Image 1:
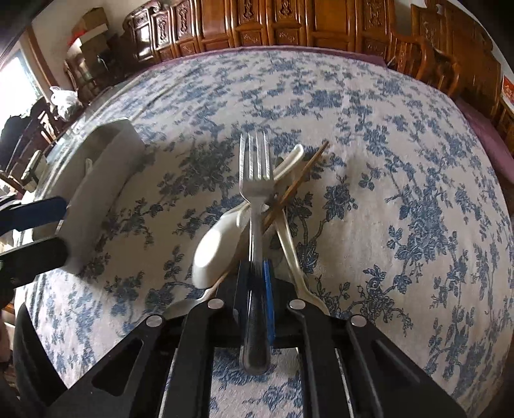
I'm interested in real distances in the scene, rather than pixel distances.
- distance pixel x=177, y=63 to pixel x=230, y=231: 68cm
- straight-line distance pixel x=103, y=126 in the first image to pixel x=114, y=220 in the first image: 17cm
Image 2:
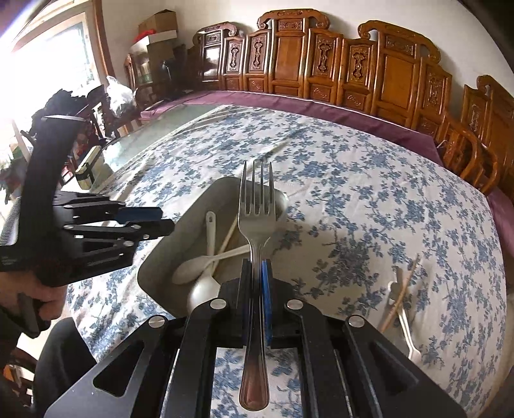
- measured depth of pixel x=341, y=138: 48cm
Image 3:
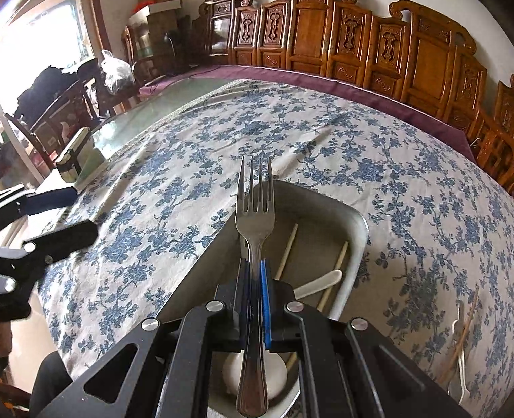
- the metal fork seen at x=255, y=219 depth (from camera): 14cm
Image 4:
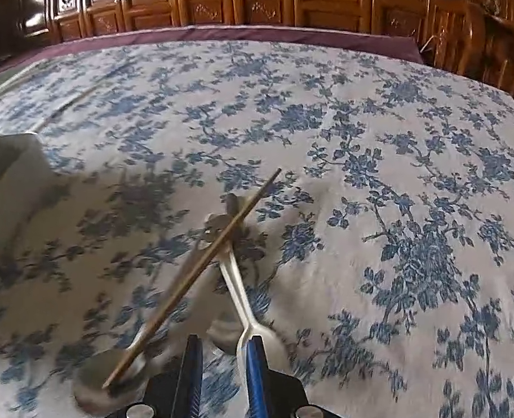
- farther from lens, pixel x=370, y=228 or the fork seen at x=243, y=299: pixel x=370, y=228
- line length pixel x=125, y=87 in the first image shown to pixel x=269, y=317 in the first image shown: 84cm
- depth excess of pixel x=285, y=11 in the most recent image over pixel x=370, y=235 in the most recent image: 85cm
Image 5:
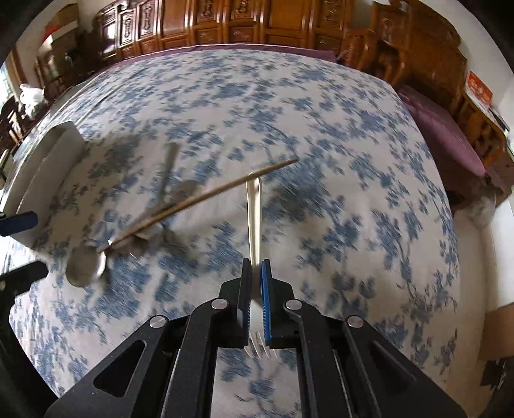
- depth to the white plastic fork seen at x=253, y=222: 14cm
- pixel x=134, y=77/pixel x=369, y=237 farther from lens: pixel x=134, y=77
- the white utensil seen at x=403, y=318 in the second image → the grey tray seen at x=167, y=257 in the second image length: 33cm
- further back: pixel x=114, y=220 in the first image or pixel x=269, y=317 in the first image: pixel x=114, y=220 in the first image
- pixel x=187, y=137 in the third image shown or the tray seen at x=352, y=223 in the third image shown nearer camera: the tray seen at x=352, y=223 in the third image shown
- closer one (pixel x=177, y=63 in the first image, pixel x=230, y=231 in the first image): pixel x=230, y=231 in the first image
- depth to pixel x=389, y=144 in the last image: 22cm
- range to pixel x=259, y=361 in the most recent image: 11cm
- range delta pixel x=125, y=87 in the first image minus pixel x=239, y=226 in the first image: 36cm
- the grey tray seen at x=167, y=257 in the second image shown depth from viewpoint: 25cm
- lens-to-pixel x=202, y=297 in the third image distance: 18cm
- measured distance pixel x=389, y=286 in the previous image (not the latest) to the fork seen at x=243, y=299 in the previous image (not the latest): 10cm
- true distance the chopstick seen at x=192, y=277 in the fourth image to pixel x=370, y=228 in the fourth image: 14cm
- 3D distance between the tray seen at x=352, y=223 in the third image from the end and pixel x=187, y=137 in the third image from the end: 35cm
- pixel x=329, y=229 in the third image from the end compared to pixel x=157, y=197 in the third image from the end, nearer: pixel x=329, y=229 in the third image from the end
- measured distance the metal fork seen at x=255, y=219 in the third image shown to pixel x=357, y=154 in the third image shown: 27cm
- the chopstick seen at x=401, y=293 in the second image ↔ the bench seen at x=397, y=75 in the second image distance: 118cm
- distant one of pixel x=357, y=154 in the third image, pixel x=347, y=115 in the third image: pixel x=347, y=115 in the third image
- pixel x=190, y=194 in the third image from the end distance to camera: 29cm
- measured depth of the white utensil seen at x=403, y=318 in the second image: 18cm
